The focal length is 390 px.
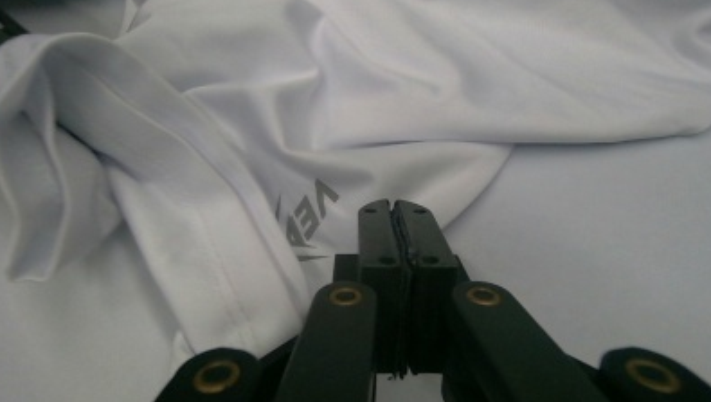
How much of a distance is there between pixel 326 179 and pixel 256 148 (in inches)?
1.09

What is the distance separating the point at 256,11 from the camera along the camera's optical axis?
16.2cm

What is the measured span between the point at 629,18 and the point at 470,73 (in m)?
0.085

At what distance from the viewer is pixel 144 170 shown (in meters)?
0.109

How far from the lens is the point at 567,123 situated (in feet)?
0.434

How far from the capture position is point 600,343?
4.00 inches

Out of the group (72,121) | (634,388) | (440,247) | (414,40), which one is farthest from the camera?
(414,40)

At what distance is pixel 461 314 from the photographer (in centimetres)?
6.6

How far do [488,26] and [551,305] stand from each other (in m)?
0.119

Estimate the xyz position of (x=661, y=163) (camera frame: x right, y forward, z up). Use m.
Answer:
(0.110, 0.139, 0.014)

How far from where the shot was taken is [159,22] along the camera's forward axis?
159 mm

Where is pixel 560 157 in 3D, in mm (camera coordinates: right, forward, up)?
(68, 129, 14)

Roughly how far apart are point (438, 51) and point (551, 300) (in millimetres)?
102

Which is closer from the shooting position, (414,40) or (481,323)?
(481,323)

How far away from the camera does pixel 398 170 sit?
0.120 metres

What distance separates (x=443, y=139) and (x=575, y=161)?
4.3cm

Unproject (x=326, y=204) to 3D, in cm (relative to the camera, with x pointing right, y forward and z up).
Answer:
(-0.8, 11.7, -0.1)

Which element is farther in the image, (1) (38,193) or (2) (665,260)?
(2) (665,260)

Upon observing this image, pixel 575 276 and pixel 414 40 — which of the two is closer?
pixel 575 276

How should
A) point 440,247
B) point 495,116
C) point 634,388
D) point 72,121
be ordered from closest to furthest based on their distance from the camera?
point 634,388
point 440,247
point 72,121
point 495,116

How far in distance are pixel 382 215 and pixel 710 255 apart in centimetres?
11.0

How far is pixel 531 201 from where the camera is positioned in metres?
0.115

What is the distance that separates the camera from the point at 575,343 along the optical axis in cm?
10.1
